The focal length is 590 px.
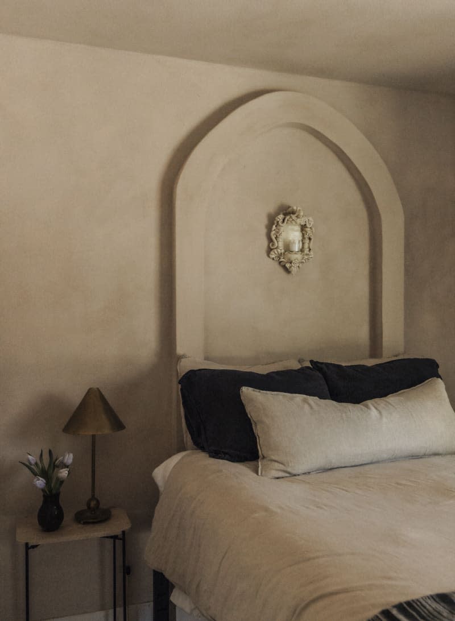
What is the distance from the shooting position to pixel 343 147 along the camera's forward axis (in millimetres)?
3254

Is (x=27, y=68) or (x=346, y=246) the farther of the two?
(x=346, y=246)

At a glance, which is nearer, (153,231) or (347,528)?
(347,528)

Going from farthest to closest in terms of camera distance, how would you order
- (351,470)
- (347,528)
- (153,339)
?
(153,339) > (351,470) > (347,528)

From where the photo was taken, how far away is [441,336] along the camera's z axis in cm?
352

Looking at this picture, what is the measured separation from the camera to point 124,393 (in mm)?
2900

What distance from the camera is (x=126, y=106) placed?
2916 mm

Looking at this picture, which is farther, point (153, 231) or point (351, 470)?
point (153, 231)

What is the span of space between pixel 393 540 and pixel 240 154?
214 cm

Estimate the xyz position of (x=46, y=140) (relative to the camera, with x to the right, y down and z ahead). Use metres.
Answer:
(-0.85, -0.80, 2.79)

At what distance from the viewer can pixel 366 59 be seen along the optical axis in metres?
3.04

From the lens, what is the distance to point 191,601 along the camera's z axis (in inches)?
82.4

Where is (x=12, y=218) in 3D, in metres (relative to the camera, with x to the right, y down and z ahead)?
(-0.99, -0.43, 2.74)

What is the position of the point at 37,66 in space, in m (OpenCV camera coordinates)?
(-0.89, -1.14, 2.78)

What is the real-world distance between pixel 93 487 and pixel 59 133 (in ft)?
5.40

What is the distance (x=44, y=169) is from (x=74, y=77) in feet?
1.53

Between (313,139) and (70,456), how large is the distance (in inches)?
81.7

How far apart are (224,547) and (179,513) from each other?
447 millimetres

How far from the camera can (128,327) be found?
9.55 feet

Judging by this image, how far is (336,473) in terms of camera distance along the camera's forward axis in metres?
2.31

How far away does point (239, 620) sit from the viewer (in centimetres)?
160

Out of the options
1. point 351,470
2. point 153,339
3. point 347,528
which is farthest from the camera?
point 153,339

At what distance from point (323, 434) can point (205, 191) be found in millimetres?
1352
